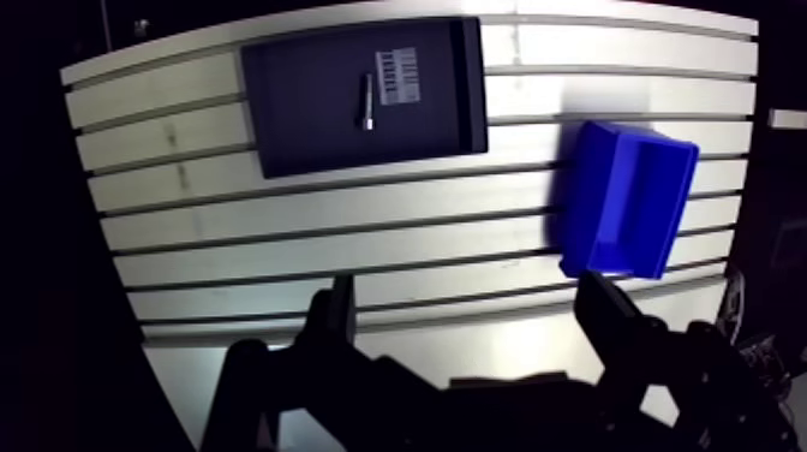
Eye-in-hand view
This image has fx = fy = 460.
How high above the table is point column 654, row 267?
0.065 metres.
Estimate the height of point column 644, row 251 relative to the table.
0.042 metres.
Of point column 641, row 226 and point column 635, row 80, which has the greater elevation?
Point column 641, row 226.
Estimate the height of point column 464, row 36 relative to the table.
0.028 metres.
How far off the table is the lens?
0.430 metres.
